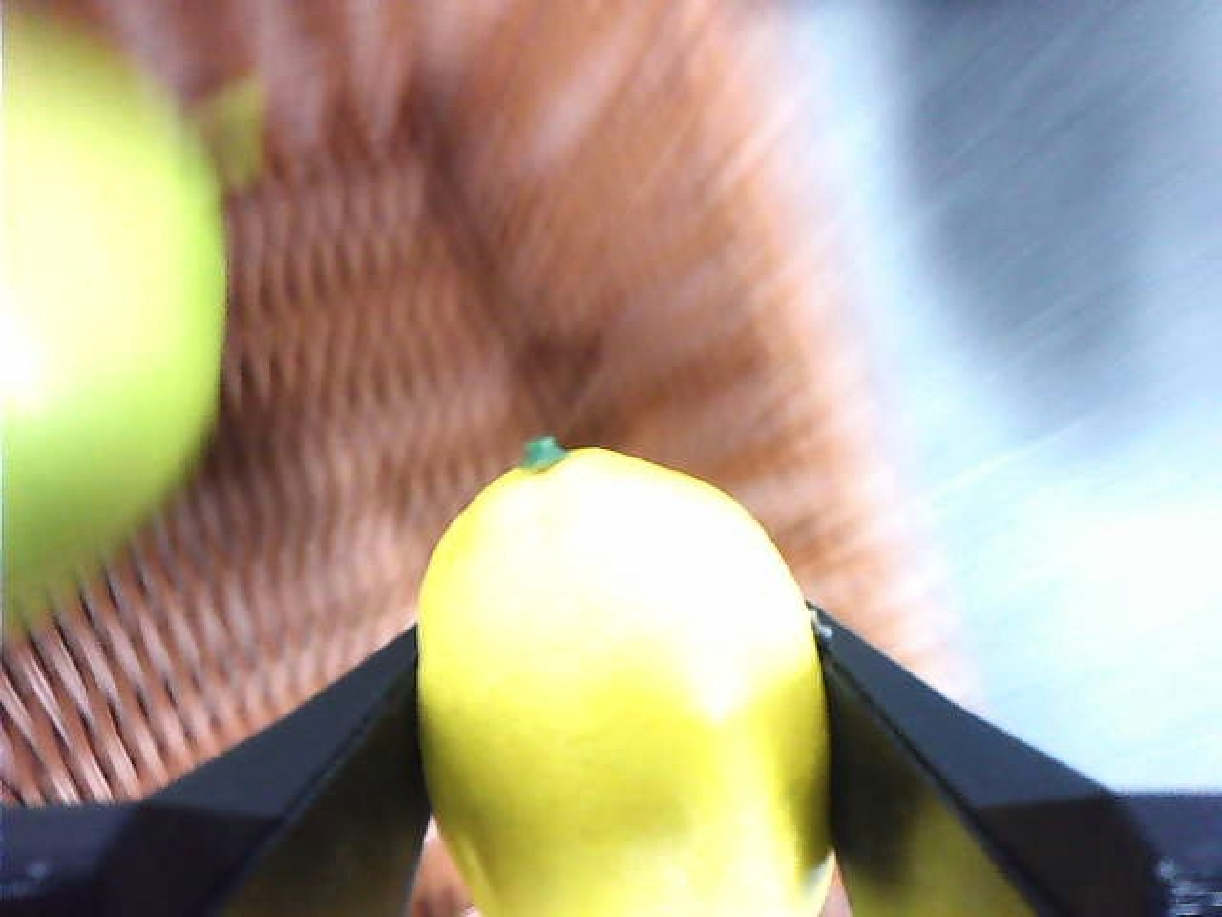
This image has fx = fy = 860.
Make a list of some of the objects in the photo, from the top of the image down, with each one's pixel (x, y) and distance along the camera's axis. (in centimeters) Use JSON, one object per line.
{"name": "brown wicker basket", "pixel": [461, 234], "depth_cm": 19.8}
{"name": "green apple", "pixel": [113, 249], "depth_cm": 12.4}

